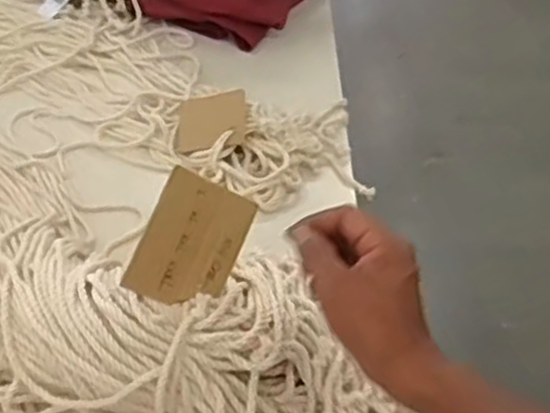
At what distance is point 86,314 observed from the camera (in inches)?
22.97

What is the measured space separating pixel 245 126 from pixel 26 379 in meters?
0.432

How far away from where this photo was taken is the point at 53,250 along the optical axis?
660 mm

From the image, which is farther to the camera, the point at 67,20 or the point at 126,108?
the point at 67,20

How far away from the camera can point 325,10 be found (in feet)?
3.920

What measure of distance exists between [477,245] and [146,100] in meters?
1.379

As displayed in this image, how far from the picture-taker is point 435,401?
0.441m

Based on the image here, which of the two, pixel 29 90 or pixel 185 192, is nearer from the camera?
pixel 185 192

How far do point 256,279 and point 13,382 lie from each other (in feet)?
0.782

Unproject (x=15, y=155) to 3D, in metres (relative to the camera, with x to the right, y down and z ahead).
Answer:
(-0.334, -0.065, 0.880)

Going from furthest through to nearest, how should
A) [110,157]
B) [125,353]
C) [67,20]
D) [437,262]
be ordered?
[437,262] → [67,20] → [110,157] → [125,353]

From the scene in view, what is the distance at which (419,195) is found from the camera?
223.9cm

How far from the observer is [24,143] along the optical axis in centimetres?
90.3

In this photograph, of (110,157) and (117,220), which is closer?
(117,220)

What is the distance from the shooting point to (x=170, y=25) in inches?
45.17

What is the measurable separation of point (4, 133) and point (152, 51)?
0.277m

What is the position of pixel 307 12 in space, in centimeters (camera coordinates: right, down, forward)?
(4.9, -32.1, 119.1)

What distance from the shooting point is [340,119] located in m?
0.993

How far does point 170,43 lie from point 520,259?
1.299 m

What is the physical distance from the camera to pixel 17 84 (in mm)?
999

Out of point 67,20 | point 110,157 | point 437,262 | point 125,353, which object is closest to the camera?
point 125,353

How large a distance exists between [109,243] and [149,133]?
0.203 metres

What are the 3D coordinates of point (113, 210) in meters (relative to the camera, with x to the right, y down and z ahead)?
(-0.195, 0.004, 0.834)
